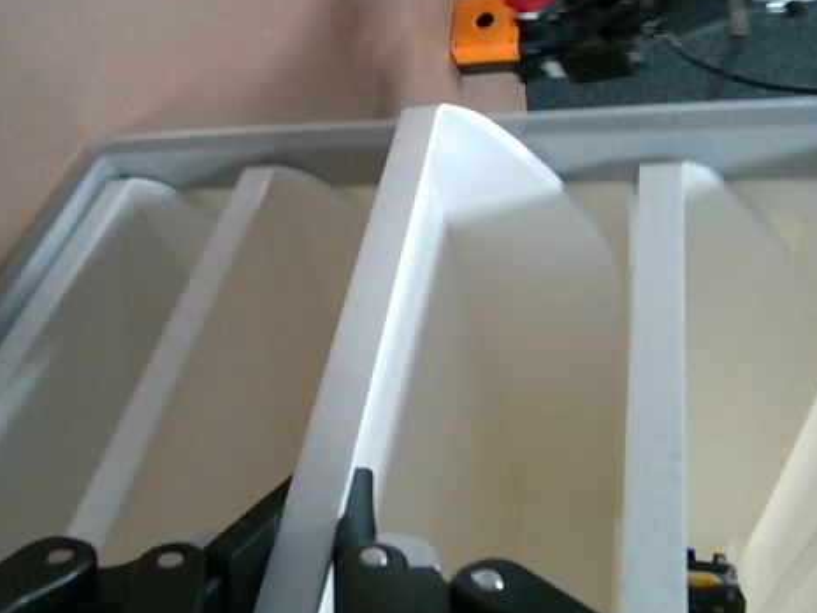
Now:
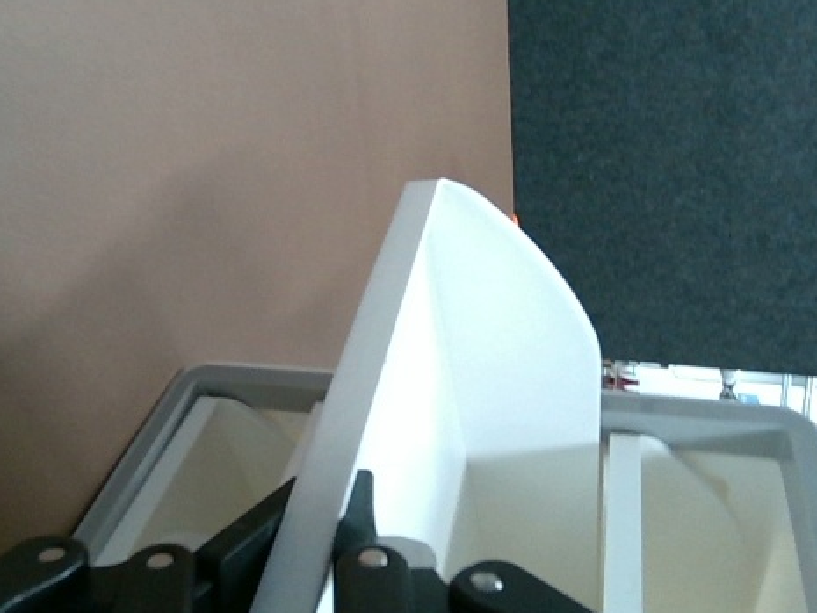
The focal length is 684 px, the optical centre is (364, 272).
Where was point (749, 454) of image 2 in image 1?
out of view
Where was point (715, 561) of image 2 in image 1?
[772, 329]
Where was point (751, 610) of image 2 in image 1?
[810, 385]
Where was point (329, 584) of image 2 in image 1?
moved
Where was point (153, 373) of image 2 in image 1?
[40, 152]
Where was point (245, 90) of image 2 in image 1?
out of view
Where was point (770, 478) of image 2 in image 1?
out of view
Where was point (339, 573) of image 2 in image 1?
on the gripper
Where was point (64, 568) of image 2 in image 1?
on the gripper
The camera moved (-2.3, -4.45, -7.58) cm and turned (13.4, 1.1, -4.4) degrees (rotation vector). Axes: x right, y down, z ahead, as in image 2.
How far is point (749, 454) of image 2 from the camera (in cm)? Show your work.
Same point in image 1: out of view, so can't triangulate
Depth ≈ 26.9 cm
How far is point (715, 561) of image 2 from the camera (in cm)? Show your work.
Same point in image 1: (772, 329)
Lens distortion: small
Corrected for the turn = (772, 329) rotated by (-13.4, -1.1, 4.4) degrees = (764, 527)
Parallax in x = 764 - 715 = 49 px
Pixels from centre = 764 - 364 = 400 px
Depth = (focal length * move right - pixels from centre * move ahead) / parallax = (684 * (-2.3) - 400 * (-7.58)) / 49 = (-1573.2 - (-3032)) / 49 = 1458.8 / 49 = 29.8 cm
